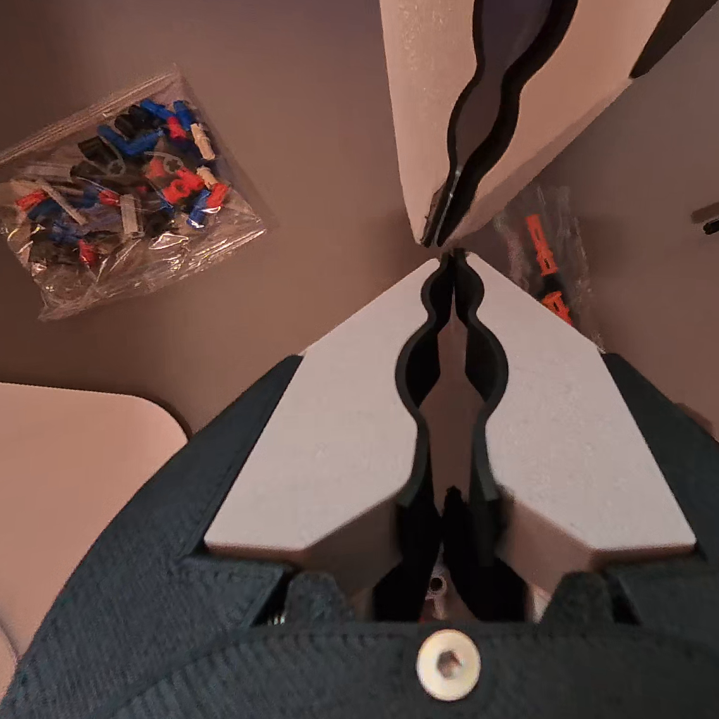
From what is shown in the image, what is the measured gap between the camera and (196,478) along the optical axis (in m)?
0.08

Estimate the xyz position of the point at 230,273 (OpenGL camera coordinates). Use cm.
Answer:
(-4.9, 3.6, -21.6)

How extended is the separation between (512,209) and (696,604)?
0.17m

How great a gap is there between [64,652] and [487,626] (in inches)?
1.75

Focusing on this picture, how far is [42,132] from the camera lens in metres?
0.23

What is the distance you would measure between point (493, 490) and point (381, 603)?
147mm

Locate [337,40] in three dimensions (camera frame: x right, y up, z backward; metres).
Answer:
(-0.008, 0.140, -0.215)

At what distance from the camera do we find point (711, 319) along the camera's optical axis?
0.19 meters

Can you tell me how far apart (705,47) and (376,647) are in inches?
10.38

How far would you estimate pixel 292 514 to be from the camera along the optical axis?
7.2 centimetres

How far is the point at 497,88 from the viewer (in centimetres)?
20.4

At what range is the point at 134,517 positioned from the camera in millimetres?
76

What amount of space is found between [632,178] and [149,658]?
0.22m

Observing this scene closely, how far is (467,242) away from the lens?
0.20 metres

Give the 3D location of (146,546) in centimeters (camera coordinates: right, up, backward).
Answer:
(-2.5, -2.3, -7.2)

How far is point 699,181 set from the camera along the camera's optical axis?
0.19 metres

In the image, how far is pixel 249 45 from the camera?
0.724ft
